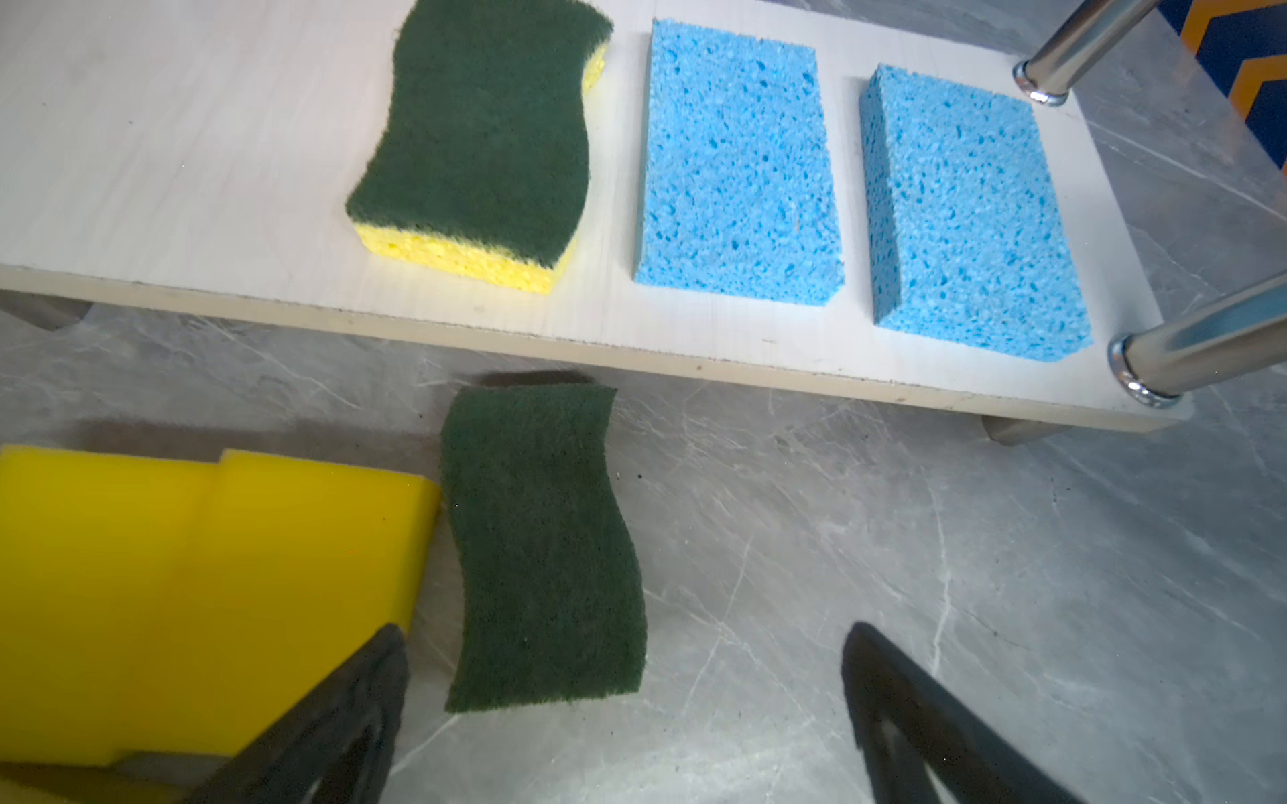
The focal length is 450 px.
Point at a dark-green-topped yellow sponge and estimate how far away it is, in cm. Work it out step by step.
Position in the image: (466, 199)
Edges: (391, 104), (587, 155)
Span in pixels = √((587 − 391)² + (155 − 104)²) = 203 px
True span ≈ 6.5 cm
Depth = focal length × true span / span in pixels = 450 × 6.5 / 203 = 14.4 cm
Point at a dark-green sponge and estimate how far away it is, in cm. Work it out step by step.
Position in the image: (556, 626)
Edges: (457, 548), (632, 545)
Span in pixels = √((632 − 457)² + (548 − 545)²) = 175 px
True span ≈ 6.5 cm
Depth = focal length × true span / span in pixels = 450 × 6.5 / 175 = 16.7 cm
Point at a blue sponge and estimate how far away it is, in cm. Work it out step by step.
Position in the image: (972, 260)
Edges: (869, 220), (1057, 207)
Span in pixels = √((1057 − 869)² + (220 − 207)²) = 188 px
True span ≈ 7.9 cm
Depth = focal length × true span / span in pixels = 450 × 7.9 / 188 = 18.9 cm
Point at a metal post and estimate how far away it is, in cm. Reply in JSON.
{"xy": [1079, 51], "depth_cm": 22.3}
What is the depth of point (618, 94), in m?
0.198
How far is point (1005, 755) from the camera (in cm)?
6.1
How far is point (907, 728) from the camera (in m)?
0.075
